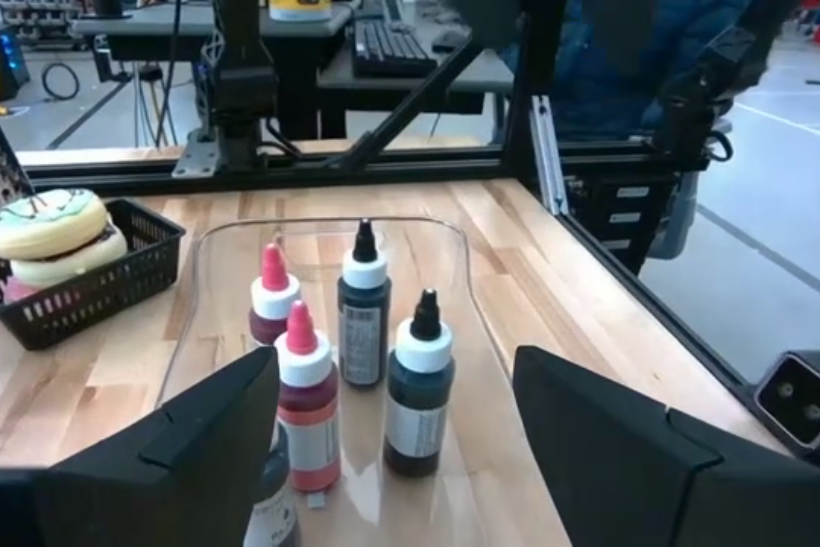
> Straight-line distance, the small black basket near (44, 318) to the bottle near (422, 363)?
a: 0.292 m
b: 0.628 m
a
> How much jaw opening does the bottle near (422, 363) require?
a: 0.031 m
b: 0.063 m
a
